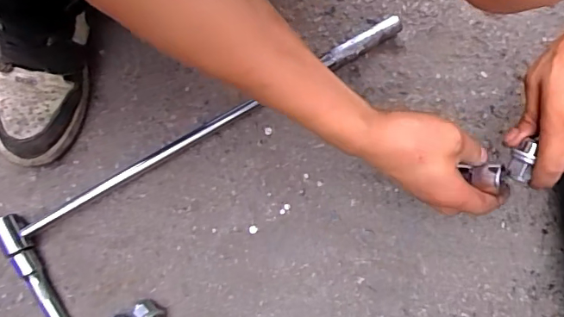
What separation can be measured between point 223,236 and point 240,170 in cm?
7.3

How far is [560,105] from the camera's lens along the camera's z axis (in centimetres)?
34.9

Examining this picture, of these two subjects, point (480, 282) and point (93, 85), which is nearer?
point (480, 282)

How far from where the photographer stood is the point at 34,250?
50.3 centimetres

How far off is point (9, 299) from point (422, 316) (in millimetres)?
423

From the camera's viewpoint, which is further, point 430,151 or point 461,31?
point 461,31

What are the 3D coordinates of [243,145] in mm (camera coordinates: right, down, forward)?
(-42, -15, 536)

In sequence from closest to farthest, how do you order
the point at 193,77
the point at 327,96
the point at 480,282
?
1. the point at 327,96
2. the point at 480,282
3. the point at 193,77

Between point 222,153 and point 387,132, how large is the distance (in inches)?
9.15

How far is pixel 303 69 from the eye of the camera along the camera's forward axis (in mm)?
330

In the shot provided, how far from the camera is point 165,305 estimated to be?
510mm

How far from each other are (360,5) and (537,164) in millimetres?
287

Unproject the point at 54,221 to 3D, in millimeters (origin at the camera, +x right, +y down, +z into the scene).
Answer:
(-234, 65, 512)

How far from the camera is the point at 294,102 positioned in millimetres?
335

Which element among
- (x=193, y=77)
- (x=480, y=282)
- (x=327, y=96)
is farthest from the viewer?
(x=193, y=77)

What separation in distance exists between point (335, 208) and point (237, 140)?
0.131 meters

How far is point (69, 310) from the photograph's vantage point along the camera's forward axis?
0.507 meters

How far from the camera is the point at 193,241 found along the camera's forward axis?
0.518 meters

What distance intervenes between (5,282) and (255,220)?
0.263m

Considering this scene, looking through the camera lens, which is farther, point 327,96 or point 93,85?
point 93,85

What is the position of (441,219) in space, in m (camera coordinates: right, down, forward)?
(0.172, 0.066, 0.512)

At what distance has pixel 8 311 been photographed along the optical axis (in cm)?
50.5

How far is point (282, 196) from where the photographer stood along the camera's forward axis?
1.718ft
